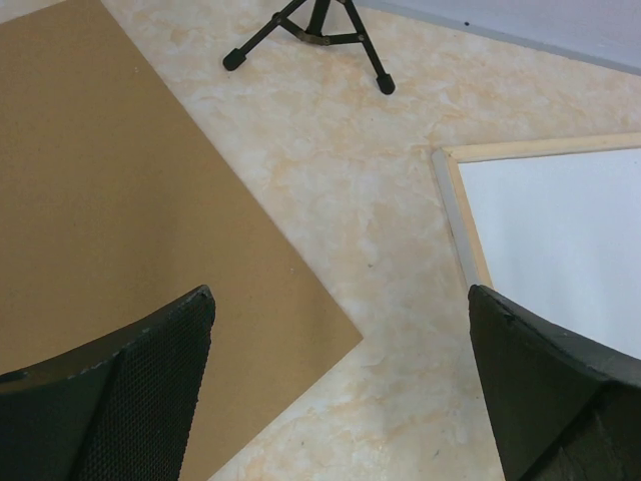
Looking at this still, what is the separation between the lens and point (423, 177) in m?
0.450

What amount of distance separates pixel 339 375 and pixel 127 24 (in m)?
0.379

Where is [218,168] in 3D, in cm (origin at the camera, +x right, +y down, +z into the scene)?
(-9.1, -6.5, 39.6)

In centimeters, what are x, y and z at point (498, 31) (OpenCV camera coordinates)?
(22.8, -26.8, 54.0)

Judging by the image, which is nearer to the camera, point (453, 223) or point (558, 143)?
point (453, 223)

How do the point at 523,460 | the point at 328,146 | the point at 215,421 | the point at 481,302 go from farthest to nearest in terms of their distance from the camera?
the point at 328,146 > the point at 215,421 > the point at 481,302 > the point at 523,460

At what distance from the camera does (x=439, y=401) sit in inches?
15.32

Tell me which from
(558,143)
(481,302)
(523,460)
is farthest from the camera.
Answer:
(558,143)

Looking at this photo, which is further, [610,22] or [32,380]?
[610,22]

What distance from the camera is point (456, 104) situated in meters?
0.487

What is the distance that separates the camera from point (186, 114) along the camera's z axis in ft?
1.320

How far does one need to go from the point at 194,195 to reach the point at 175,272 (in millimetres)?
69

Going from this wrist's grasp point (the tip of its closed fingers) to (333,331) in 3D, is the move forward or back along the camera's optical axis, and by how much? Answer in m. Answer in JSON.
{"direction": "forward", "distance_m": 0.233}

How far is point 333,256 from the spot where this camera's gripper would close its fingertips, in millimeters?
253

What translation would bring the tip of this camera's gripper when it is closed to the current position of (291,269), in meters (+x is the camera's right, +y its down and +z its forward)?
(-0.032, 0.006, 0.239)

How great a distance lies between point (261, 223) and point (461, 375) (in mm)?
233

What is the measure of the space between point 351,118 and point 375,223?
0.115 m

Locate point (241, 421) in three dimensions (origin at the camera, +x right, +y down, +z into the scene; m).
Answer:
(-0.062, 0.143, 0.345)

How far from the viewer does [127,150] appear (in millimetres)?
379

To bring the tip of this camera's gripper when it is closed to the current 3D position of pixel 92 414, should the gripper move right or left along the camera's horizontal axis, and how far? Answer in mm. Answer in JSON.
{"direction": "left", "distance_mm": 47}

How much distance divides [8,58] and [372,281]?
0.367 m

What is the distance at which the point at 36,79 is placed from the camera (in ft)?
1.233

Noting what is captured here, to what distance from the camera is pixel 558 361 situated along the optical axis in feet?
0.280

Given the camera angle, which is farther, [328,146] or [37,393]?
[328,146]

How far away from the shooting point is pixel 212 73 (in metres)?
0.422

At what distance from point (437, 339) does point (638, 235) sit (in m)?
0.310

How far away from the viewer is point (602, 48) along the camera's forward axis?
0.570 m
